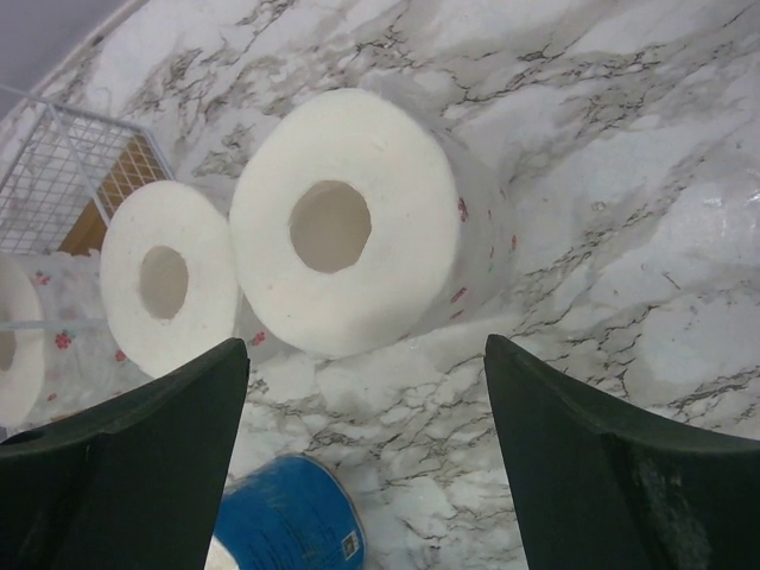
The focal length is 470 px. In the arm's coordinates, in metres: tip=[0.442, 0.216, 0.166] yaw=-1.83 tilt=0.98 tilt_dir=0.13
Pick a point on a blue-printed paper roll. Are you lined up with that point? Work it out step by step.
Blue-printed paper roll: at (291, 519)
Spot straight below the gripper: (414, 337)
Gap right in the image ≈ -0.113 m
Gap up in the image ≈ -0.122 m
Image right, in the arm's axes = (cos(yaw), sin(yaw)) = (cos(-1.83), sin(-1.83)) = (-0.256, -0.967)
Image up, in the arm's axes = (-sin(yaw), cos(yaw)) = (0.967, -0.256)
Move = gap right × image right + gap up × image up = -0.113 × (-0.256, -0.967) + (-0.122) × (0.967, -0.256) = (-0.089, 0.141) m
Goal = tip + move = (0.442, 0.216) + (-0.089, 0.141) = (0.353, 0.357) m
Length of the move = √((-0.089)² + 0.141²) = 0.167 m
Lined up (within 0.02 m)? 0.167 ≥ 0.02, so no
